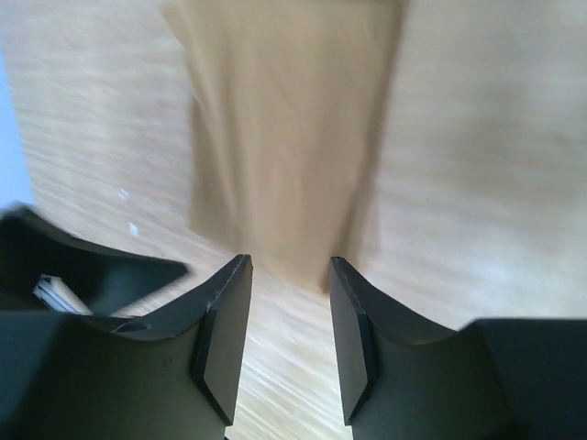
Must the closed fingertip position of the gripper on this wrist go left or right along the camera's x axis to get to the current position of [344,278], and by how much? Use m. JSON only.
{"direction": "right", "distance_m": 0.018}

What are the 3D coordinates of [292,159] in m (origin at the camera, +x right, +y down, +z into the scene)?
(-0.002, -0.042, 0.252)

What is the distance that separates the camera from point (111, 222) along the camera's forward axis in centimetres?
45.7

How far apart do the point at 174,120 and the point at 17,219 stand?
151 mm

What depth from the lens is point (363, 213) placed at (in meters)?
0.23

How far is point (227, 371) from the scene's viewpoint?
0.10m

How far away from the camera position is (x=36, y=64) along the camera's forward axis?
0.48 m

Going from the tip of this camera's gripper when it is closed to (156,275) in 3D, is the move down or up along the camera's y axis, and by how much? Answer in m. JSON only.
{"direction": "down", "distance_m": 0.023}

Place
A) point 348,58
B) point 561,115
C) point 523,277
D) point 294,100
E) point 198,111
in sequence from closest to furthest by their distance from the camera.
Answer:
point 561,115
point 523,277
point 348,58
point 294,100
point 198,111

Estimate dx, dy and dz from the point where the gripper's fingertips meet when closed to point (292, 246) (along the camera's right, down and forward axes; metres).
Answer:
(0.001, 0.002, 0.124)

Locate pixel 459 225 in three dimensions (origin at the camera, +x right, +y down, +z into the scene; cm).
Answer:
(8.9, 0.3, 19.3)

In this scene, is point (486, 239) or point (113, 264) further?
point (113, 264)

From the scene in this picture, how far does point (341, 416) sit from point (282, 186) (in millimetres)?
191

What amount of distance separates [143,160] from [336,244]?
0.24 metres

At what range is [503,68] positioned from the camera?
0.16 meters

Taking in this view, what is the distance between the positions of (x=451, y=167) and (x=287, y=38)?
0.429 ft

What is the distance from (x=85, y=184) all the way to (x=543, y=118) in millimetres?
504

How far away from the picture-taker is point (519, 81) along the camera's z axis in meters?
0.16

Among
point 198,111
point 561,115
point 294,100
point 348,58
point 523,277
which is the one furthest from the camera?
point 198,111

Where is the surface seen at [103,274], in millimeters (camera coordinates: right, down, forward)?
(-134, 38, 249)

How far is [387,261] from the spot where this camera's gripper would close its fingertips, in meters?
0.10

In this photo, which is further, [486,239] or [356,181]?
[356,181]

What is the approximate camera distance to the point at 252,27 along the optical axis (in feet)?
0.80

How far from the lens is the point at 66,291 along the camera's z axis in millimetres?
244

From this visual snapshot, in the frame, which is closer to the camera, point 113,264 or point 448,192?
point 448,192

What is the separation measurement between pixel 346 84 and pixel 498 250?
4.92 inches

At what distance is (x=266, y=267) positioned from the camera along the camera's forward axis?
0.974 feet
